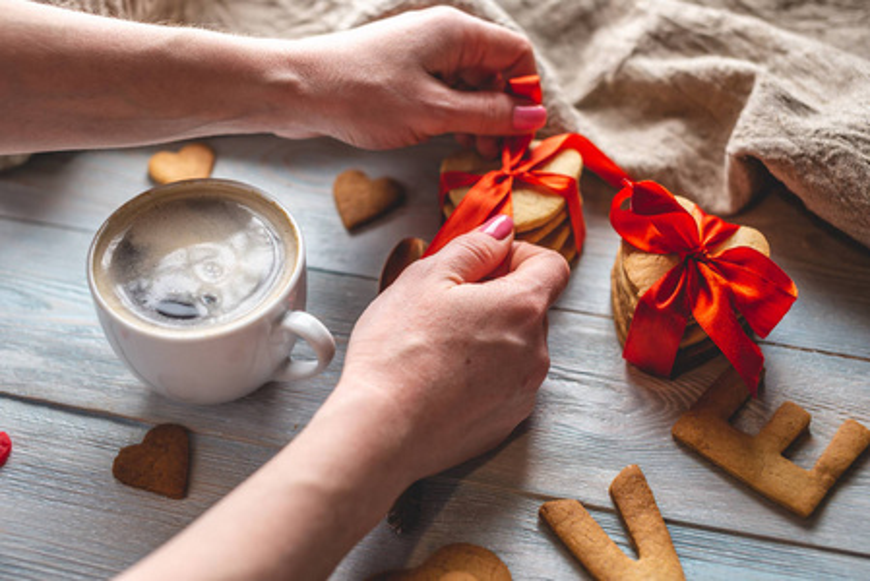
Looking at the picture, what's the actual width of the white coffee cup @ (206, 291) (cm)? Probably around 8.4 cm.
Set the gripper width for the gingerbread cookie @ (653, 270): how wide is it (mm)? Around 60 mm across.
